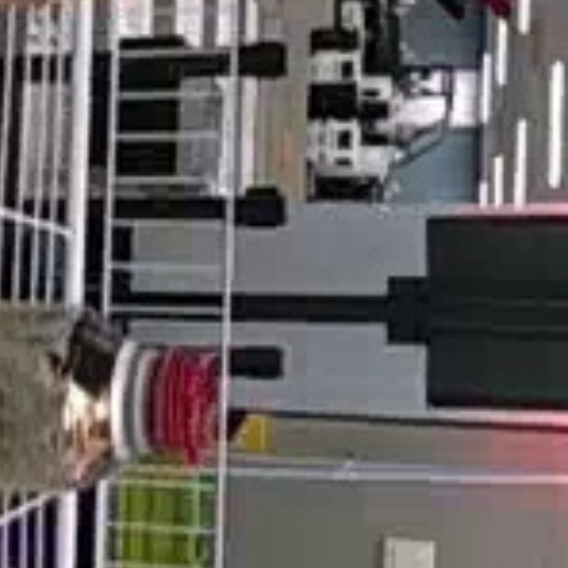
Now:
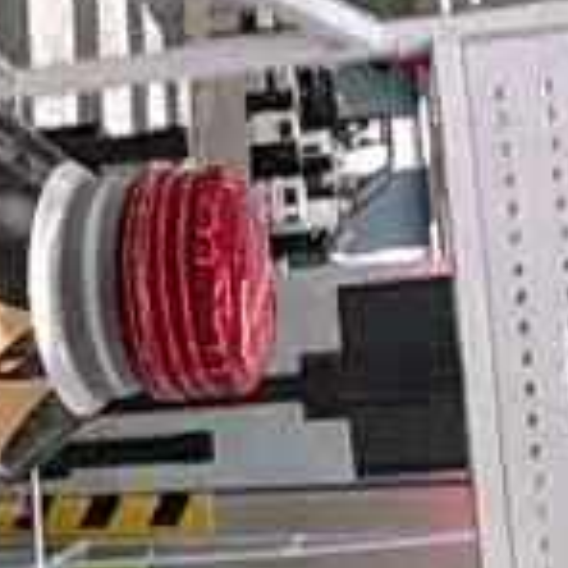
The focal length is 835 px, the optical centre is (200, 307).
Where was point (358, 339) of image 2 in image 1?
[439, 270]
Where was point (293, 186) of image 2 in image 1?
[348, 129]
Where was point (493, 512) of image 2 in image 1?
out of view
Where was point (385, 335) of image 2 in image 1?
[474, 269]
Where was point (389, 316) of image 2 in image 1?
[479, 250]
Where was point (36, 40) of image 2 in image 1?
out of view
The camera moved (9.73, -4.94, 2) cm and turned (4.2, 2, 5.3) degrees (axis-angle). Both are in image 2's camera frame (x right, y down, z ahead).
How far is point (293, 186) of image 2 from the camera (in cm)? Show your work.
In image 1: (348, 129)
Lens distortion: small
Without the rotation = (348, 129) rotated by (-4.2, -2, -5.3) degrees = (302, 182)
Parallax in x = 302 − 293 = 9 px, too small to triangulate
Depth ≈ 856.6 cm
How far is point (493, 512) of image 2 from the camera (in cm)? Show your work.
In image 1: out of view, so can't triangulate
Depth ≈ 43.0 cm
